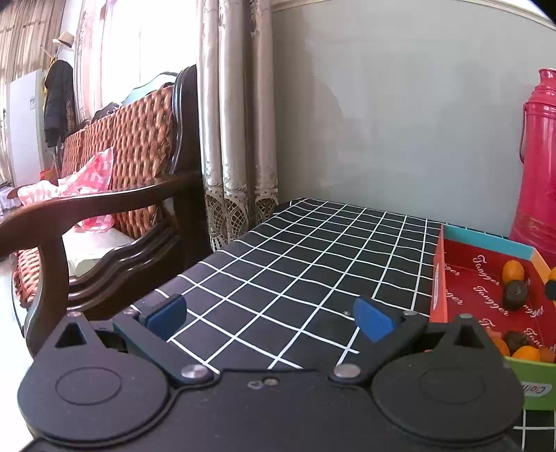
[request] Between the black-and-white checked tablecloth near [313, 250] and the pink checked cloth near [87, 181], how far is it in cm? Answer in a sentence.
[reply] The black-and-white checked tablecloth near [313, 250] lies at a distance from the pink checked cloth near [87, 181] of about 98.6 cm.
[request] Between the surface at [158, 104] and the surface at [389, 242], how far is it in cm? Answer in a sentence.
[reply] The surface at [158, 104] lies at a distance from the surface at [389, 242] of about 74.1 cm.
[request] Between the surface at [119, 82] and the surface at [239, 212], how far is it in cm? Answer in a sentence.
[reply] The surface at [119, 82] lies at a distance from the surface at [239, 212] of about 132.3 cm.
[request] Between the surface at [293, 63] and the surface at [417, 166], how far is it in cm? Answer in a sentence.
[reply] The surface at [293, 63] lies at a distance from the surface at [417, 166] of about 40.2 cm.
[request] Which object lies further away from the lens, the pink checked cloth near [87, 181] or the black-and-white checked tablecloth near [313, 250]? Answer in a sentence.
[reply] Measured from the camera, the farther of the pink checked cloth near [87, 181] and the black-and-white checked tablecloth near [313, 250] is the pink checked cloth.
[request] Need depth of the surface at [389, 242] from the camera. I need it in cm. Answer in a sentence.
[reply] The depth at the surface at [389, 242] is 39.8 cm.
[request] How much farther away does the surface at [158, 104] sit than the surface at [417, 166] in cm? Answer in a sentence.
[reply] Depth-wise, the surface at [158, 104] exceeds the surface at [417, 166] by 18.2 cm.
[request] Do you think the surface at [119, 82] or the surface at [308, 226] is closer to the camera? Answer in a sentence.
[reply] Depth-wise, of the surface at [119, 82] and the surface at [308, 226], the nearer is the surface at [308, 226].
